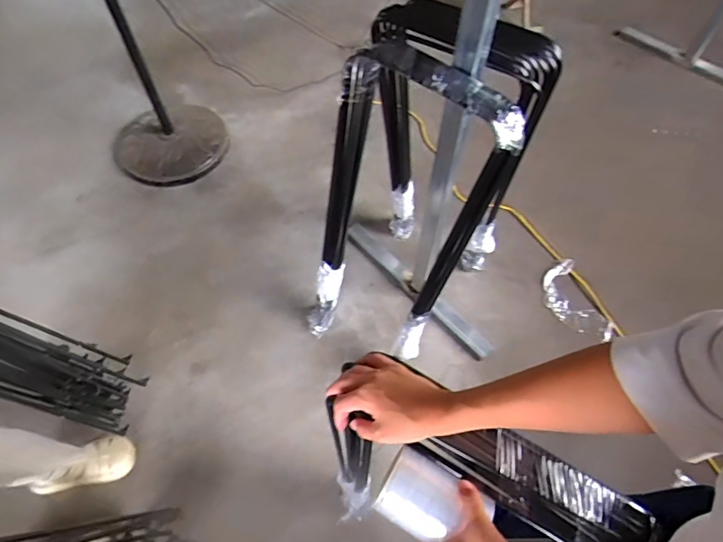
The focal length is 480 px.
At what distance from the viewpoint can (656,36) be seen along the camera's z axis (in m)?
2.242

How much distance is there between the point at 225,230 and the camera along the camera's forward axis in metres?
1.714

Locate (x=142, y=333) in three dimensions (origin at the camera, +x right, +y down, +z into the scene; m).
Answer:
(-0.664, 0.188, 1.432)

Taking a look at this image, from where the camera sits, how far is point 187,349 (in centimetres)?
138.3

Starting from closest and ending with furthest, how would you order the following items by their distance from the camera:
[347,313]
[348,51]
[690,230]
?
[347,313], [690,230], [348,51]

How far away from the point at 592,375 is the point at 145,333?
1.337m

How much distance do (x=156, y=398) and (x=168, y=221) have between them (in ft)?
2.189

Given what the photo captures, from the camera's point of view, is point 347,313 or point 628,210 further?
point 628,210

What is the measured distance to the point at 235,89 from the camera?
6.174 ft

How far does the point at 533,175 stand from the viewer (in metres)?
1.752

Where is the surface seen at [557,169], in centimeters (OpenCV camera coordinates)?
(72.6, -37.7, 178.4)

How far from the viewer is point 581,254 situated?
170.0cm

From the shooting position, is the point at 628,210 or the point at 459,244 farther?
the point at 628,210

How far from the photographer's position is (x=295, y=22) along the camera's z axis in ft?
7.889

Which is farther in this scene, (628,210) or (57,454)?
(628,210)

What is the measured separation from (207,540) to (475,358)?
859 millimetres

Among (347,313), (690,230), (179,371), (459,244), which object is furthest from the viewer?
(690,230)

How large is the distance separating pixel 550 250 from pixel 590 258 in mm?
165

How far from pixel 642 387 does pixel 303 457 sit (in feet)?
3.523

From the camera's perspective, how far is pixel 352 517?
120.6cm

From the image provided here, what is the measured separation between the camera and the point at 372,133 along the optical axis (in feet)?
6.138

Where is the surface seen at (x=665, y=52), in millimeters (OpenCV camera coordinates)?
(1362, -984, 2161)

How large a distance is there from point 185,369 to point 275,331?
0.280 m
